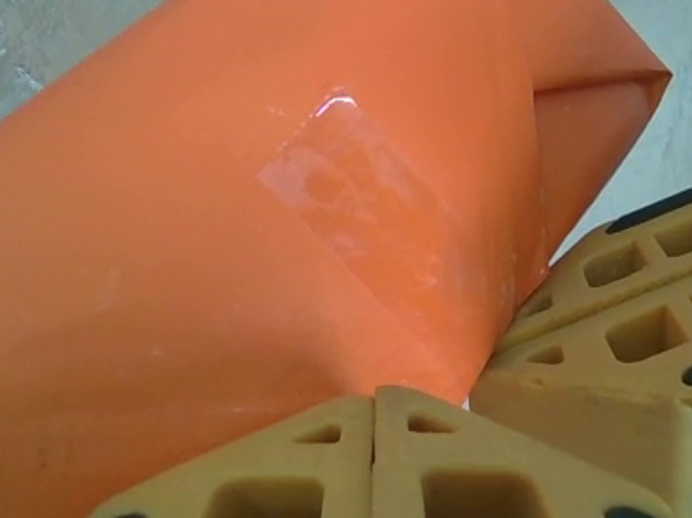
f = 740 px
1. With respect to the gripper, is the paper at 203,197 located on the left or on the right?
Left.
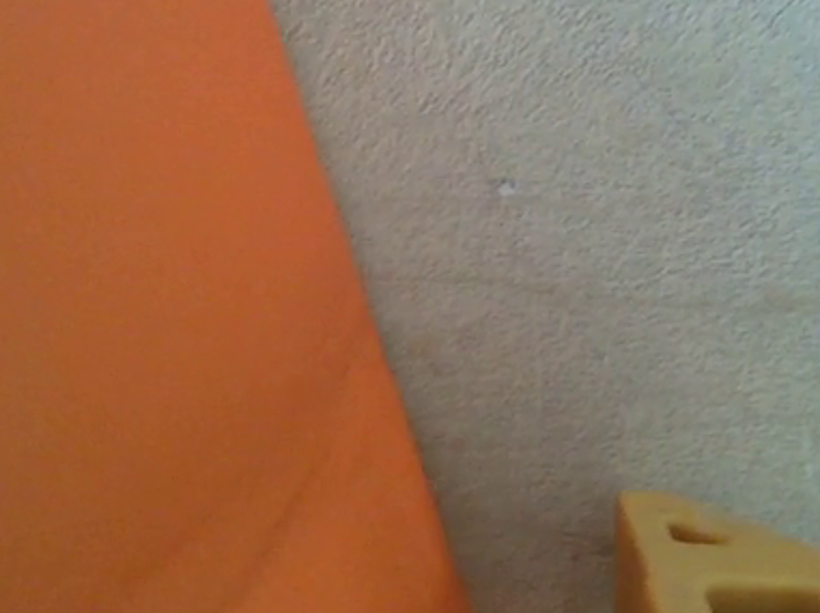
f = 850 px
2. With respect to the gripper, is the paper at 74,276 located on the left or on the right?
Left.
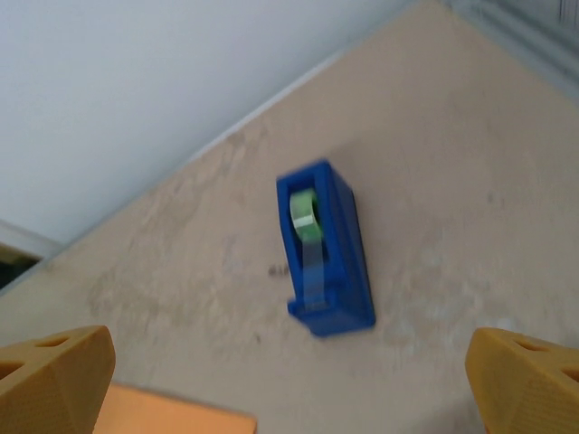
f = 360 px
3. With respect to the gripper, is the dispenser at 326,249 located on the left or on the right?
Right.
